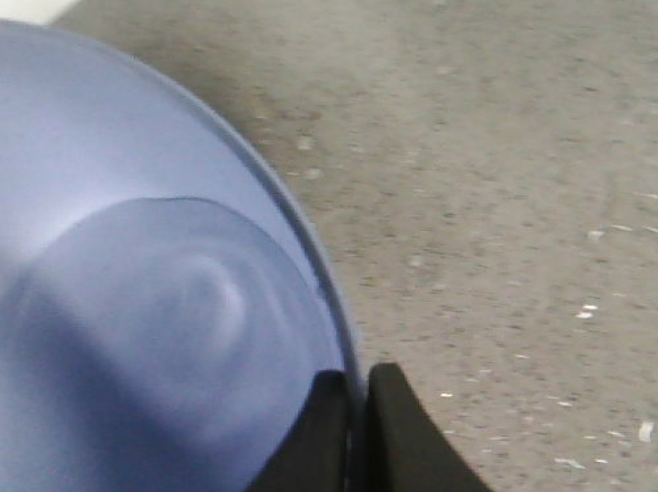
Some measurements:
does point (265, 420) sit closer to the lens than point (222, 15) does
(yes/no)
Yes

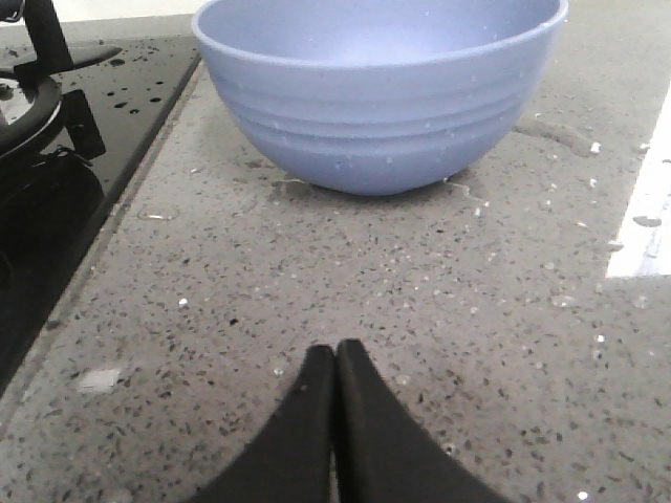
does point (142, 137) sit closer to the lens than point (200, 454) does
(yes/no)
No

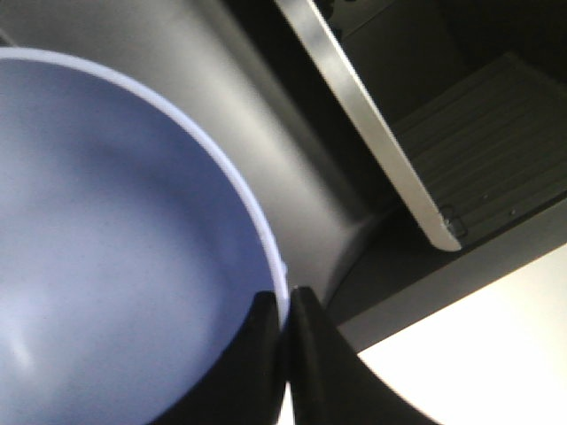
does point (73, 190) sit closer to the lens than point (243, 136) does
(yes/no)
Yes

